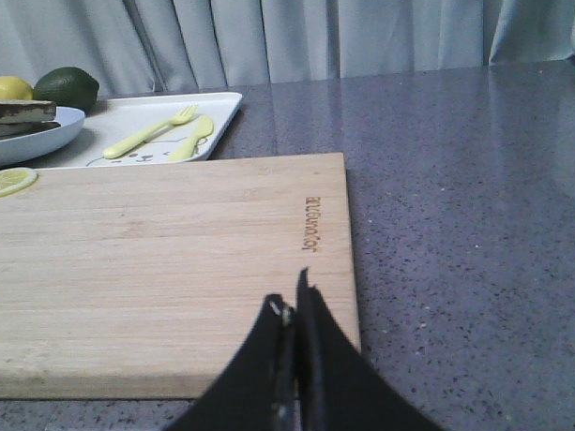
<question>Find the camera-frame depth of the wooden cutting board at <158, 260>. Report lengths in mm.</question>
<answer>271 millimeters</answer>
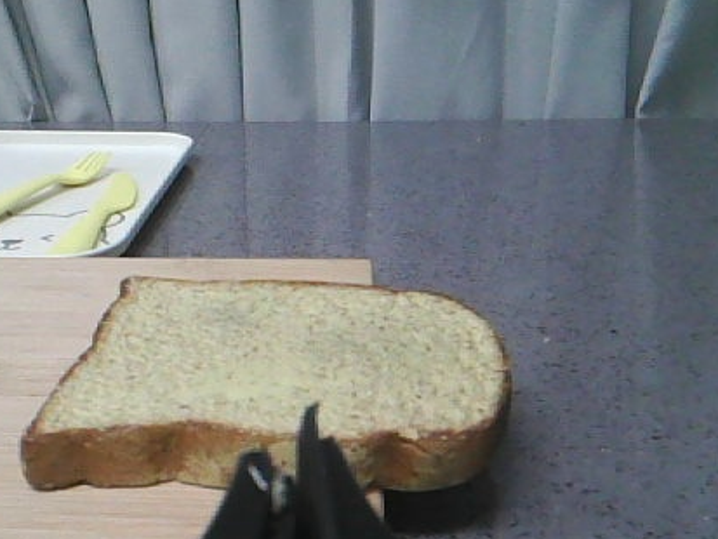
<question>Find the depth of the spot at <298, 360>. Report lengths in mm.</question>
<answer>277 millimeters</answer>
